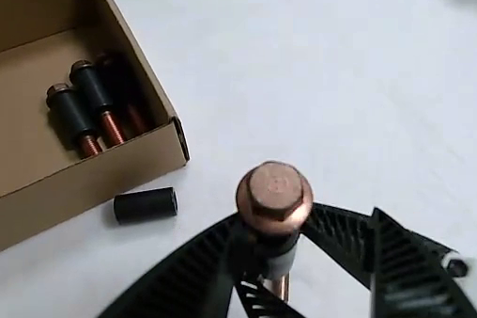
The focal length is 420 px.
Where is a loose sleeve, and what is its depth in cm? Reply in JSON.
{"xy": [145, 206], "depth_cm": 26.1}
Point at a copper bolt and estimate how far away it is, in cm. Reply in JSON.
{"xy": [275, 192], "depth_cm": 11.3}
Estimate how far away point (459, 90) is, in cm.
33.5
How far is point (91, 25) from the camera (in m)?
0.349
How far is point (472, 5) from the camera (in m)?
0.388
